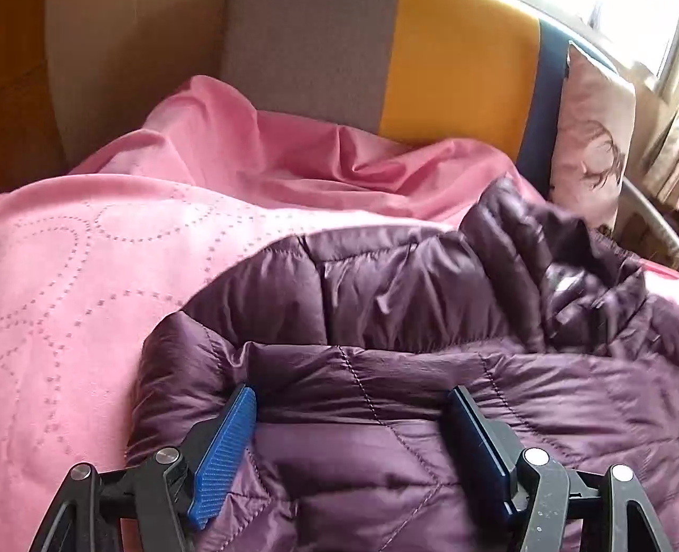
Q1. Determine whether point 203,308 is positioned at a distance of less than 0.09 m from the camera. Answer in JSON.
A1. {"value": false}

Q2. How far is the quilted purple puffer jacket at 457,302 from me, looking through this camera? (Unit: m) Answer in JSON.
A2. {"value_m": 0.130}

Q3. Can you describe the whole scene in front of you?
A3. My two gripper fingers are at a dark purple quilted garment lying on pink bedding. Behind it is a padded backrest with grey, yellow and blue panels, with a pale cushion leaning at the right. Bright light comes in from a window at the top right.

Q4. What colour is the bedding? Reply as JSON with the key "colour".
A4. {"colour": "pink"}

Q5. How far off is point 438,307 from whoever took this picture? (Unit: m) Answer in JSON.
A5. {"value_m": 0.128}

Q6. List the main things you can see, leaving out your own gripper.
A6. Quilted garment, bedding, padded backrest, cushion, curtain, window

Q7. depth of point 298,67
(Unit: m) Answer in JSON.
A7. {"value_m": 0.575}

